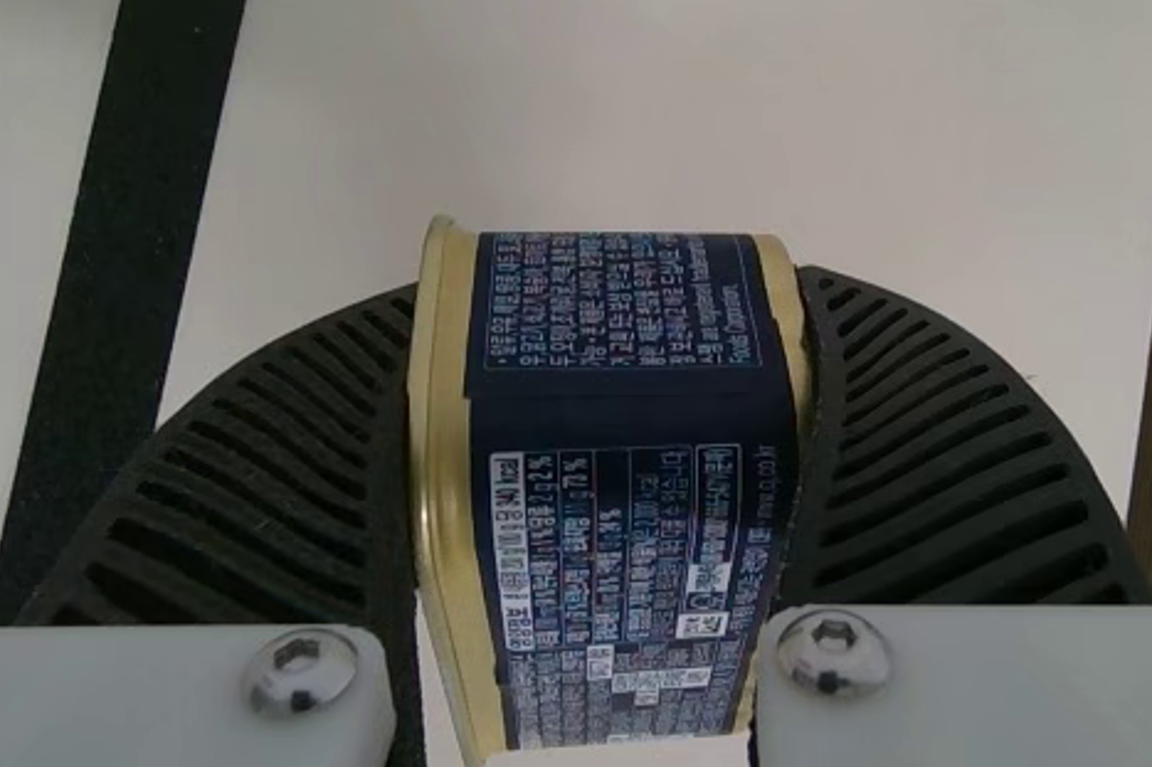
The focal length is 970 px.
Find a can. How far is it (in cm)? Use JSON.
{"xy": [627, 499], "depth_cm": 10.3}
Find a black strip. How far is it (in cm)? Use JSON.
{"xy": [181, 35], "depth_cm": 21.9}
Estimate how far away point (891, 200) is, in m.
0.29
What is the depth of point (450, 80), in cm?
24.2
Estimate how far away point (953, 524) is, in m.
0.08
